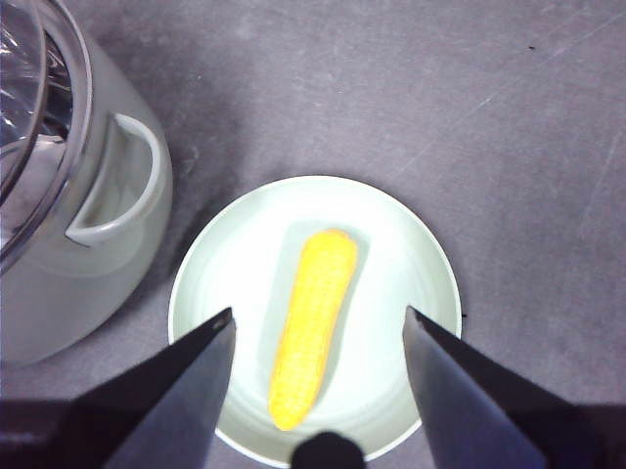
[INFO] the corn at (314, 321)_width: 1.3 inches
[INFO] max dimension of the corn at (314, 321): 5.3 inches
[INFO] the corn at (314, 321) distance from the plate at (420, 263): 3.6 inches
